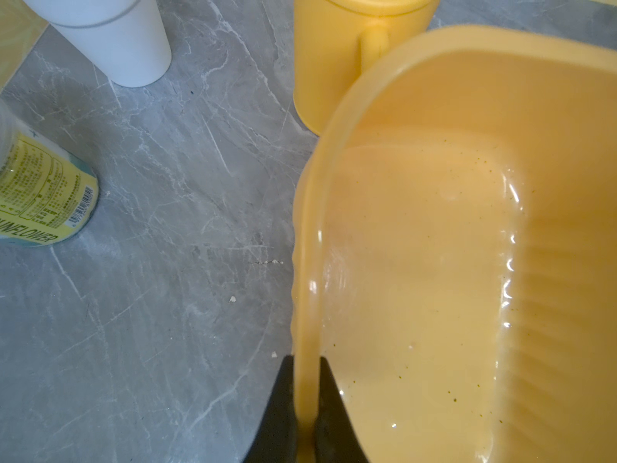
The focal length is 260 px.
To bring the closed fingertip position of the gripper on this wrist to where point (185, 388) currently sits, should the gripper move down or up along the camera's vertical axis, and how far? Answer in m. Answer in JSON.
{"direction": "down", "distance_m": 0.053}

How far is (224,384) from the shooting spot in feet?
0.591

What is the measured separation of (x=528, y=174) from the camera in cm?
14.1

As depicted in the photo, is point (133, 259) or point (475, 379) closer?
point (475, 379)

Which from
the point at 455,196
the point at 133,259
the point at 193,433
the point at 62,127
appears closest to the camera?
the point at 455,196

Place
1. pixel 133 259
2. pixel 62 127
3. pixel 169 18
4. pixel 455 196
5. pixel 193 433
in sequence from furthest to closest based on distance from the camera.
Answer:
pixel 169 18
pixel 62 127
pixel 133 259
pixel 193 433
pixel 455 196

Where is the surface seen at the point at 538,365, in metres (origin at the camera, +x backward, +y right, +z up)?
(-0.153, 0.130, -0.071)

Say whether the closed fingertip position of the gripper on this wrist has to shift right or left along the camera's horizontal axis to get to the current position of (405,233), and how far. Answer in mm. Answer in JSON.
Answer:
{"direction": "right", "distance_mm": 57}

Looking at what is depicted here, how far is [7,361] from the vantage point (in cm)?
17.4

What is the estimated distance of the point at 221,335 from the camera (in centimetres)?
18.8

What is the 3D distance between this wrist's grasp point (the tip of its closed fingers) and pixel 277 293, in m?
0.103

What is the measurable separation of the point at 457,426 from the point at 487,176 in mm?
138

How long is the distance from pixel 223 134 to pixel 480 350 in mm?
243

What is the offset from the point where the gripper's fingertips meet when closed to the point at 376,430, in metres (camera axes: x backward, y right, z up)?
(-0.058, 0.043, -0.060)

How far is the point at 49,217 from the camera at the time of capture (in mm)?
172

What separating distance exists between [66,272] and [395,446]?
25.4 cm

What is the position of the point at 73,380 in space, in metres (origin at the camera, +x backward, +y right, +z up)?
(-0.174, -0.162, -0.096)

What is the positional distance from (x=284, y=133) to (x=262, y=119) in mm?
25

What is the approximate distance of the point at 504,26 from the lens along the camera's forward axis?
0.930 feet

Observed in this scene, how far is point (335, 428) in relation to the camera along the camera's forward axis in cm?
6.5

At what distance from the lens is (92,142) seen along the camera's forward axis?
0.716ft

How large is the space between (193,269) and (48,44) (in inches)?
10.44

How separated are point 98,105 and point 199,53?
4.13 inches

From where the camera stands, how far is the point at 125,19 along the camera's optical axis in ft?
0.587

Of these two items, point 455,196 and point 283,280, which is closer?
point 455,196

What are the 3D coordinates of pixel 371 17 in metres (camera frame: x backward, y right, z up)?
(-0.132, 0.032, 0.103)
